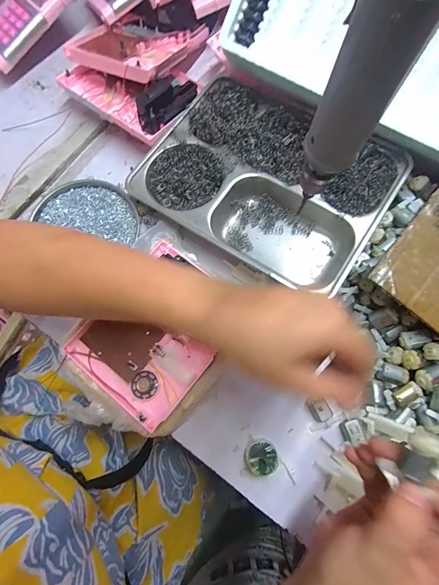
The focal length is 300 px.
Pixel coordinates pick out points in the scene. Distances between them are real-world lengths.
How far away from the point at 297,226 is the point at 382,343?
0.550 feet

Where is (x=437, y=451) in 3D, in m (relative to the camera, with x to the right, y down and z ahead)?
(0.124, 0.091, 0.173)

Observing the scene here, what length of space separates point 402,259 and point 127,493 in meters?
0.402

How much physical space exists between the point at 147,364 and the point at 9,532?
16.2cm

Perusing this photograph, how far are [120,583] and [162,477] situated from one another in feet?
0.335

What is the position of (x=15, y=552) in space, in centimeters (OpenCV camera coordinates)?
(-12.6, 16.1, 18.7)

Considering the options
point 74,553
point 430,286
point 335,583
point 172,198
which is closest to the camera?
point 335,583

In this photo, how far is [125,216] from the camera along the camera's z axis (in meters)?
0.392

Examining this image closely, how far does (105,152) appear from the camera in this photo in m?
0.436

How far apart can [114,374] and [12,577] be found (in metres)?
0.171

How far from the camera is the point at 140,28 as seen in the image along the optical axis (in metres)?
0.447

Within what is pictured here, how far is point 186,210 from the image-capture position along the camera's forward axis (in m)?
0.364

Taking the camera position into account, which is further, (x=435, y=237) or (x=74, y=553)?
(x=435, y=237)

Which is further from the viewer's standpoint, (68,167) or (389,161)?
(68,167)

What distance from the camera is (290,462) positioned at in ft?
1.070

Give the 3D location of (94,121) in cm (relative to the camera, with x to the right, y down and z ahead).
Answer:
(-17.7, -24.3, 43.2)

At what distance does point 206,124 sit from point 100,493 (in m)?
0.457

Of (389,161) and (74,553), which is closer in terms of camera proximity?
(74,553)

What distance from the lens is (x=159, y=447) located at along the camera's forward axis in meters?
0.393

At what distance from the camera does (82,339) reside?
1.075ft

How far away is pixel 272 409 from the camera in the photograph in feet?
1.119

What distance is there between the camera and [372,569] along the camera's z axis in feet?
0.562

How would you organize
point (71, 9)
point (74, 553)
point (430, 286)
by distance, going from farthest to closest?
point (71, 9)
point (430, 286)
point (74, 553)
